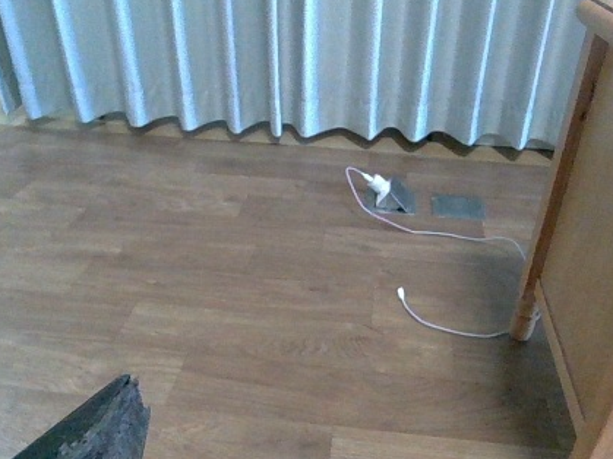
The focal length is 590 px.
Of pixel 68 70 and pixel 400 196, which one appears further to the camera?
pixel 68 70

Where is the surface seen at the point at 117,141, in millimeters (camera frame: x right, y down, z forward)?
(-539, -250, 1711)

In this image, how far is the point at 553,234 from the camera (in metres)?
0.850

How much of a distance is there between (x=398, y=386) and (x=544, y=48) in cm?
107.3

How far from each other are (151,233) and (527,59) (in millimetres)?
1063

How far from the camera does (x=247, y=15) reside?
159.8 centimetres

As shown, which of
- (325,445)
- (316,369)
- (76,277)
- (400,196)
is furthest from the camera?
(400,196)

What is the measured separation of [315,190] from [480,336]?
625 millimetres

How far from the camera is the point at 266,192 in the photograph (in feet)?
4.762

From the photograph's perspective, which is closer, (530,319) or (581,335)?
(581,335)

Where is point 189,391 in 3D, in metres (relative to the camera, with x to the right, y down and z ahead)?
(-0.174, 0.242, 0.858)

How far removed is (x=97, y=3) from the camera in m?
1.616

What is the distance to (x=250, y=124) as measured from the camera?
5.779 ft

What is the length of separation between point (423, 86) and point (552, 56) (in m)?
0.338

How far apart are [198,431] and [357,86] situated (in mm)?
1155

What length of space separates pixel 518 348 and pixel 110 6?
1.330m

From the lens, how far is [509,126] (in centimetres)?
167.4

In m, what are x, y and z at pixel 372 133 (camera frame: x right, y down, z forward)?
(0.190, -0.272, 1.703)

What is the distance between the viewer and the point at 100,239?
4.049ft

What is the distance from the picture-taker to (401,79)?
165.7 centimetres

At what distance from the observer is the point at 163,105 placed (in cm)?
175.8

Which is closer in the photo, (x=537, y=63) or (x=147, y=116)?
(x=537, y=63)

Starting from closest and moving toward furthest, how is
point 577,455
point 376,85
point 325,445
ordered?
point 577,455
point 325,445
point 376,85
